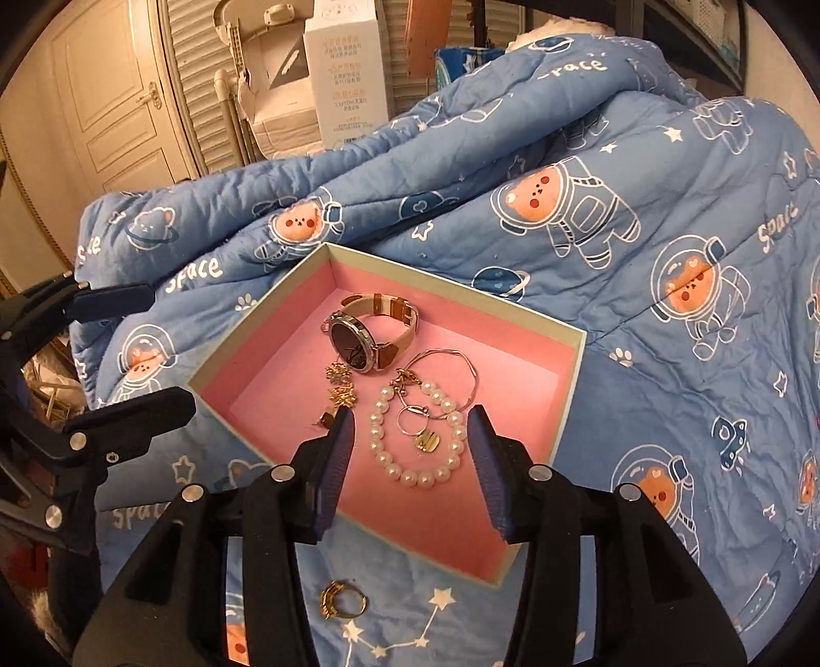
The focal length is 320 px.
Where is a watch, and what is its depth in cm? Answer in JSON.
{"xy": [351, 339], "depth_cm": 19.9}
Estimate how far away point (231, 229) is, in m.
0.257
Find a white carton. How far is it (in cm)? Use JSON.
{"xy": [351, 96], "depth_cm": 38.6}
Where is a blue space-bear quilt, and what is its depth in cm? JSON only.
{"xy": [568, 179], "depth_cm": 18.8}
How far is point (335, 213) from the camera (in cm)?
24.7
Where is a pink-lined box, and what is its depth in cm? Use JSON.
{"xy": [263, 380], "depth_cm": 21.3}
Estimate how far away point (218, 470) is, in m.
0.167
